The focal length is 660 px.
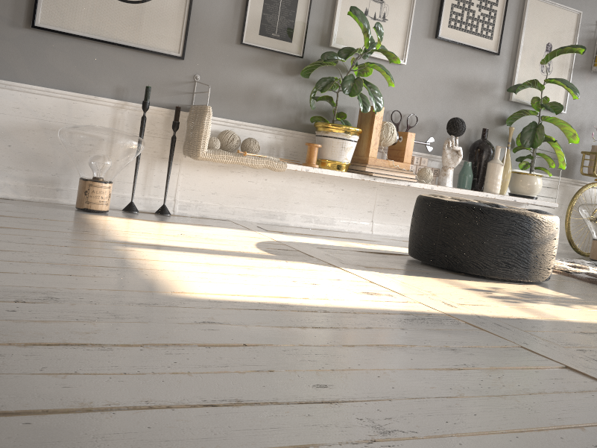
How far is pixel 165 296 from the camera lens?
5.96 feet

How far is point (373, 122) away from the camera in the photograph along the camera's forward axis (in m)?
4.07

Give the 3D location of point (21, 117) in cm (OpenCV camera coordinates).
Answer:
(-144, -56, 343)

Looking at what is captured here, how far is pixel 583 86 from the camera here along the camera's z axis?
16.9 ft

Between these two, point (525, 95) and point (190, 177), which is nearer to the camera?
point (190, 177)

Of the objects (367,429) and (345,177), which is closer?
(367,429)

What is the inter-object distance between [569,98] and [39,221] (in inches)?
161

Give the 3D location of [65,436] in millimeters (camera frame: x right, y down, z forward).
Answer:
(-318, 288, 926)

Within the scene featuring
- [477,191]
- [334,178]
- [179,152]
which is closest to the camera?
[179,152]

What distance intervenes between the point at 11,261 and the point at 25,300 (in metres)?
0.45

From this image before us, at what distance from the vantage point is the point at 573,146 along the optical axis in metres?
5.21

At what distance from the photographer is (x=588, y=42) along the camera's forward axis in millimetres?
5119

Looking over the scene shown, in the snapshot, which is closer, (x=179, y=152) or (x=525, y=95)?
(x=179, y=152)

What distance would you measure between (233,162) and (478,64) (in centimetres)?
211

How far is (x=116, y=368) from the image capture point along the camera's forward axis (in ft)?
3.98

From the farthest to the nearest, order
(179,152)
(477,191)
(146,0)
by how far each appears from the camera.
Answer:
1. (477,191)
2. (179,152)
3. (146,0)

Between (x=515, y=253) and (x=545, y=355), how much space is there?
4.30 feet

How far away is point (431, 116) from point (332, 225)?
3.49 feet

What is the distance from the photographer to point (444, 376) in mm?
1470

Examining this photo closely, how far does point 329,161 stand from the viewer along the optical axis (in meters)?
3.95

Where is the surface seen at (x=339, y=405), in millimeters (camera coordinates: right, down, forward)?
(73, 322, 1193)

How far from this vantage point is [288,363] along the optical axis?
4.55ft

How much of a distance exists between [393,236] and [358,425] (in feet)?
11.3
